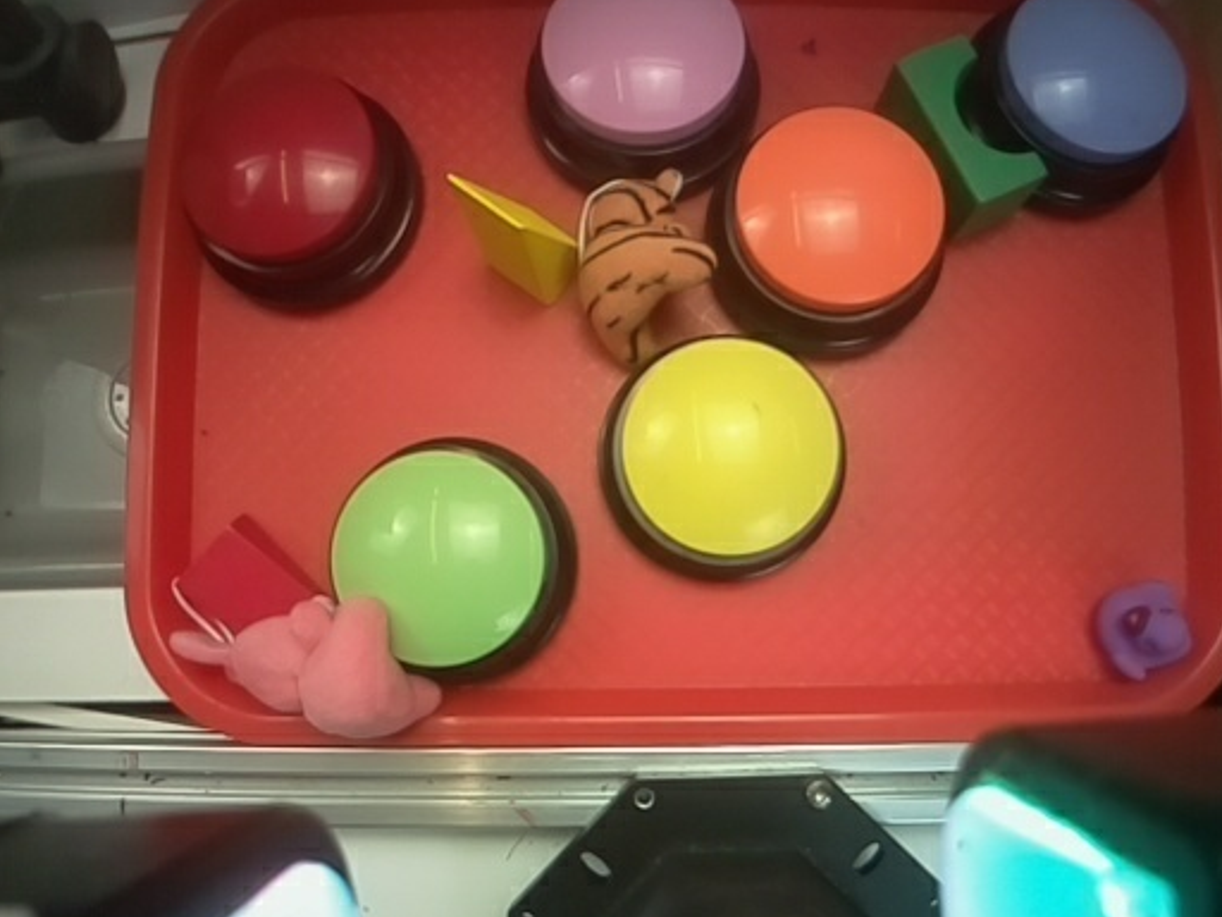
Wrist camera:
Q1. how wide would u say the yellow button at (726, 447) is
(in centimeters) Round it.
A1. 8cm

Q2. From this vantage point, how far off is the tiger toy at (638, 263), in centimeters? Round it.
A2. 24cm

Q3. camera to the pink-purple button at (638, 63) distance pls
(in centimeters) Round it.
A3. 26cm

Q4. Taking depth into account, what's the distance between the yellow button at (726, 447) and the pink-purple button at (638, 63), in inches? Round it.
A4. 5in

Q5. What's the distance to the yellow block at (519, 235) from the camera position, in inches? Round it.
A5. 9in

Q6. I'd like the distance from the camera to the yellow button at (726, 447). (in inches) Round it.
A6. 10in

